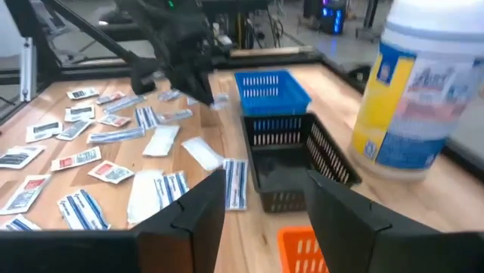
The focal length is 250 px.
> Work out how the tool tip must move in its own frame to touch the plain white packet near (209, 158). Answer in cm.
left by 6.1; down by 10.0; forward by 23.3
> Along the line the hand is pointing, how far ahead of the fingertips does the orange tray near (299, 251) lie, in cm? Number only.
6.1
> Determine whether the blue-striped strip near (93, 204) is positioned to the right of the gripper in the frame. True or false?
false
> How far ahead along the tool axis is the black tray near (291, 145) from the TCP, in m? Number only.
0.262
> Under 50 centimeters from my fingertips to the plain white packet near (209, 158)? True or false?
true
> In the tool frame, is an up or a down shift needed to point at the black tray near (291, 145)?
down
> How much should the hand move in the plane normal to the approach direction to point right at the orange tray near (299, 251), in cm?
right by 3.6; down by 10.2
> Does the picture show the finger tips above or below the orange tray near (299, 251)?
above
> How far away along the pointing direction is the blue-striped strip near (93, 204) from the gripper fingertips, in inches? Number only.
5.9
